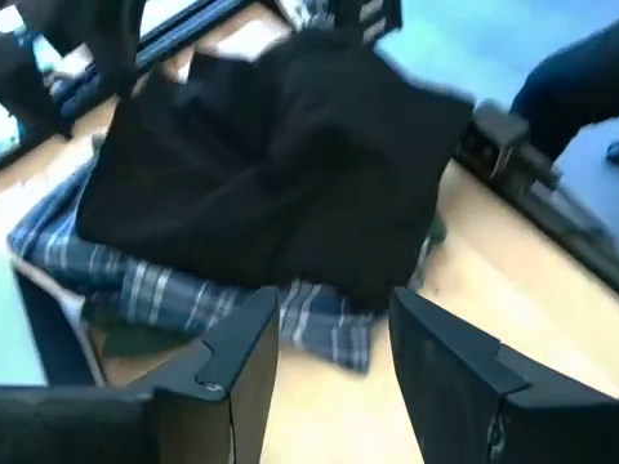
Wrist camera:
> For this image, determine the depth of the spot at (x=441, y=146). (in m) Number only.
0.298
> Which one is more distant from the lens: the spot at (x=227, y=377) or the spot at (x=334, y=391)?
spot at (x=334, y=391)
> What is the Euclidean distance between the spot at (x=441, y=146) and the spot at (x=316, y=137) (m)? Number only.
0.090
> Straight-line distance, the spot at (x=227, y=377) to the spot at (x=393, y=182) (m)? Number only.
0.240
